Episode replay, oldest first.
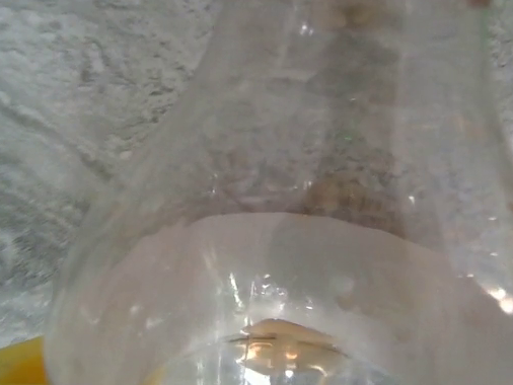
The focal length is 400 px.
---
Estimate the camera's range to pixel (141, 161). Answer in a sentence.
By my estimate, pixel (141, 161) is 9.0 centimetres from the camera.

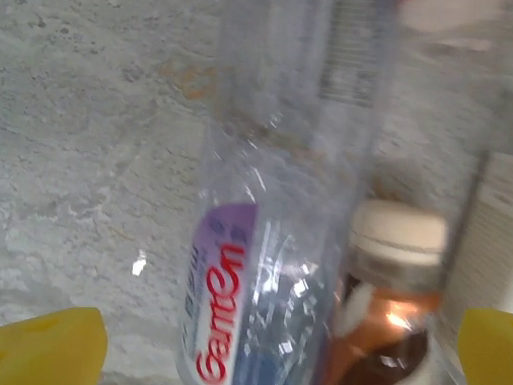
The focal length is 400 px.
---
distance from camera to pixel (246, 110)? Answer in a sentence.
The range from the camera to pixel (246, 110) is 15.4 centimetres.

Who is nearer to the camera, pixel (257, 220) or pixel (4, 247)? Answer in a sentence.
Looking at pixel (257, 220) and pixel (4, 247), what sits nearer the lens is pixel (257, 220).

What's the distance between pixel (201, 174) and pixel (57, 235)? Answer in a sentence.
The distance of pixel (201, 174) from pixel (57, 235) is about 6.5 centimetres.

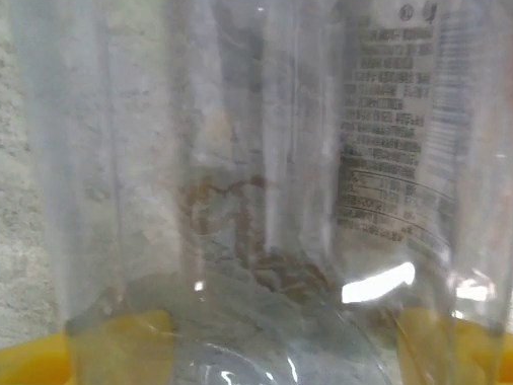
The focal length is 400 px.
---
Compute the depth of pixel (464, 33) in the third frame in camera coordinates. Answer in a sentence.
The camera's distance to pixel (464, 33) in the third frame comes out to 7.1 centimetres.

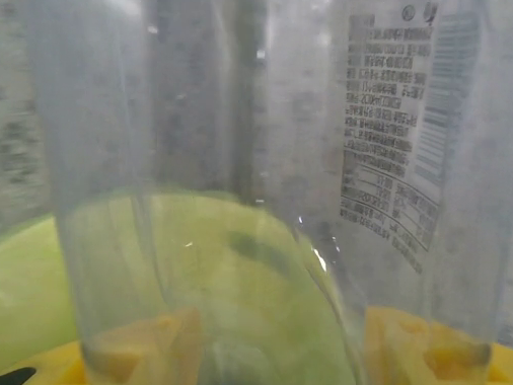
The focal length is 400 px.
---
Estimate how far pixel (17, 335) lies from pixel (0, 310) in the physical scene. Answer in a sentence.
Pixel (0, 310) and pixel (17, 335) sit about 3.0 centimetres from each other.

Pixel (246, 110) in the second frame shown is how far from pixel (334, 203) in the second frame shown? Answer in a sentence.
In the real scene, pixel (334, 203) in the second frame shown and pixel (246, 110) in the second frame shown are separated by 5.2 centimetres, point to point.

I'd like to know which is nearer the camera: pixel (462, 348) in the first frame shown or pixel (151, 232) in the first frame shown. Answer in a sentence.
Between pixel (462, 348) in the first frame shown and pixel (151, 232) in the first frame shown, the one that comes first in depth is pixel (462, 348) in the first frame shown.

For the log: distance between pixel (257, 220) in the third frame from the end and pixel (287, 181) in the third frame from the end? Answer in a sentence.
A string stretched from pixel (257, 220) in the third frame from the end to pixel (287, 181) in the third frame from the end would measure 5.3 centimetres.

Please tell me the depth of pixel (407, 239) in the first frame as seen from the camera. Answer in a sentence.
Along the camera's viewing axis, pixel (407, 239) in the first frame is 9.0 centimetres out.

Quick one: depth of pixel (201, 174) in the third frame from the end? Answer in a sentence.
Pixel (201, 174) in the third frame from the end sits 16.0 centimetres from the camera.

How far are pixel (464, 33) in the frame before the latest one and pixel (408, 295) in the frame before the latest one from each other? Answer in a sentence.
The segment joining pixel (464, 33) in the frame before the latest one and pixel (408, 295) in the frame before the latest one has a length of 5.5 centimetres.

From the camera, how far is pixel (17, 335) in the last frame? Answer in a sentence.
The scene depth at pixel (17, 335) in the last frame is 30.8 centimetres.

